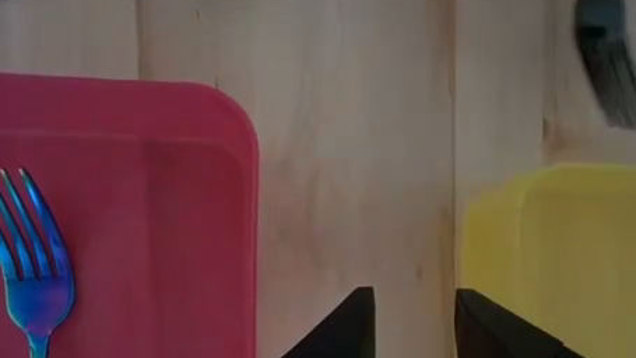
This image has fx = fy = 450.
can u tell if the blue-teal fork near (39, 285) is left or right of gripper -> From what I can see, left.
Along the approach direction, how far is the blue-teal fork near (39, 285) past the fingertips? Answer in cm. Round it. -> 7 cm more.
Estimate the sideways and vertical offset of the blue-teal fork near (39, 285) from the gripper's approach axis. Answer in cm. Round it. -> Move 15 cm left and 3 cm down.
